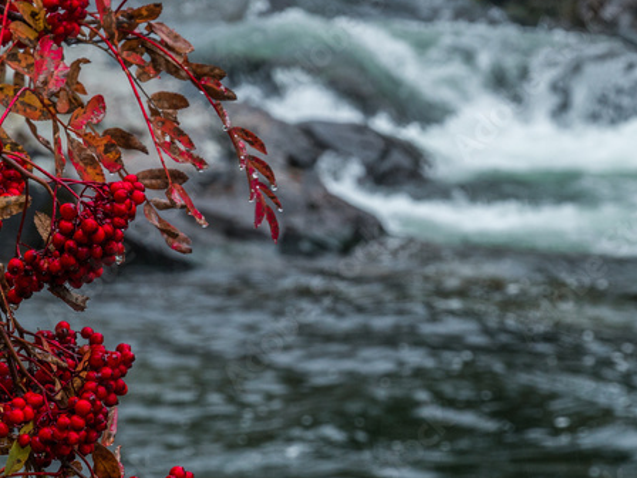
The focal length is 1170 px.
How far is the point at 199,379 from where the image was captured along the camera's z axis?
19.5ft

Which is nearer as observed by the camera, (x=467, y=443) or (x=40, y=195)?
(x=467, y=443)

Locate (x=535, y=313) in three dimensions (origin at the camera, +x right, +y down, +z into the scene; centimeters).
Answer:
(130, 45, 693)

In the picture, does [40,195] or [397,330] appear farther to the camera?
[40,195]

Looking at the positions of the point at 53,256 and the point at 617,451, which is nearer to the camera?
the point at 53,256

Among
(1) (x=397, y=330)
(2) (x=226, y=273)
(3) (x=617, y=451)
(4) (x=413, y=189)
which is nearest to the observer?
(3) (x=617, y=451)

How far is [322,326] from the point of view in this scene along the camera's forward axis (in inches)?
265

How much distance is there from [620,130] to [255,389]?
8148 mm

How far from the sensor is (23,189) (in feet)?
4.83

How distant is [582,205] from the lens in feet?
32.4

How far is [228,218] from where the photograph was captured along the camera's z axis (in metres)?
8.38

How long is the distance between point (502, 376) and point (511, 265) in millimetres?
2184

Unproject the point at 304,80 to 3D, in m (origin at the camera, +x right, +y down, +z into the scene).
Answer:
(-0.14, -1.74, 12.92)

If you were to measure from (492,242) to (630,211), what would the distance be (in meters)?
1.53

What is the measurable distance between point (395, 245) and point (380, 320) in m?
1.87

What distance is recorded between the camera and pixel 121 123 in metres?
8.52

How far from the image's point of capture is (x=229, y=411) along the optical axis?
5.53m

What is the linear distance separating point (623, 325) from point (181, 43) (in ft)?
18.3

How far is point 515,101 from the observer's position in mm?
13512

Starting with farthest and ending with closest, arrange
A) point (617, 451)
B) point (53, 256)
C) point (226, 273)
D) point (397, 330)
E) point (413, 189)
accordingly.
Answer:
1. point (413, 189)
2. point (226, 273)
3. point (397, 330)
4. point (617, 451)
5. point (53, 256)

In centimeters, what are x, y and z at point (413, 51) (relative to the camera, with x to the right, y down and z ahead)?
(114, -226, 1405)

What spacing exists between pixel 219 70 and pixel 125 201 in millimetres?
307

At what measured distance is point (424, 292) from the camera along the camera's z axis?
737 centimetres
